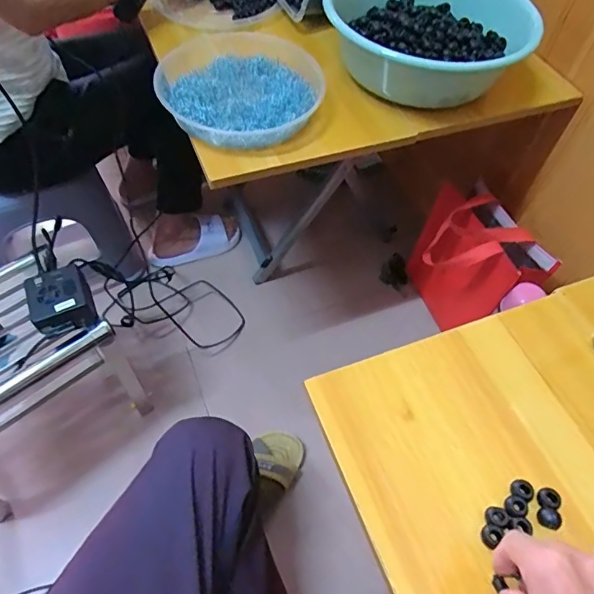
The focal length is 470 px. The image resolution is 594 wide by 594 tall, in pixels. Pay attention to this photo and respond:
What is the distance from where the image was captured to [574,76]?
723 millimetres

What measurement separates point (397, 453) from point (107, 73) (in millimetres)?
800

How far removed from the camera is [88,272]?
1007 millimetres

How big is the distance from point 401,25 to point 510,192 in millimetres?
415

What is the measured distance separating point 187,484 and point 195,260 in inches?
26.29

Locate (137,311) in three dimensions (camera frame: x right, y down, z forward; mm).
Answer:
(-336, 31, 998)

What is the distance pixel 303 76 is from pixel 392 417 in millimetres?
501

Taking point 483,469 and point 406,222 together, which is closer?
point 483,469

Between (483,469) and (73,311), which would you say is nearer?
(483,469)

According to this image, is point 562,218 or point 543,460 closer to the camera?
point 543,460

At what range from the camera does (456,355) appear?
1.486 feet

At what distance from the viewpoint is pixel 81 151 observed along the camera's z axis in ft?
2.713

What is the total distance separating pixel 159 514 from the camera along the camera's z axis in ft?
1.675

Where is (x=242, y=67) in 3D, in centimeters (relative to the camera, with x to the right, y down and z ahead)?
(-8.1, -33.7, 69.4)

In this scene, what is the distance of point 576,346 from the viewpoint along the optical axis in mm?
489

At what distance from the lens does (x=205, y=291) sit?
104.4cm

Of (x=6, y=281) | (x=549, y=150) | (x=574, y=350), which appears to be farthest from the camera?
(x=549, y=150)

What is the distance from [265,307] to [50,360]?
49.1cm

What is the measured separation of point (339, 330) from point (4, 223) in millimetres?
675

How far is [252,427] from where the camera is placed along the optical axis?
91.2 centimetres

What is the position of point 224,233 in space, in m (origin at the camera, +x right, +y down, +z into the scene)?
(-0.174, -0.153, 1.136)

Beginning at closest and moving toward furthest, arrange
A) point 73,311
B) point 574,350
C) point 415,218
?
point 574,350 < point 73,311 < point 415,218

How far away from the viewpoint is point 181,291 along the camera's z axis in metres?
1.021
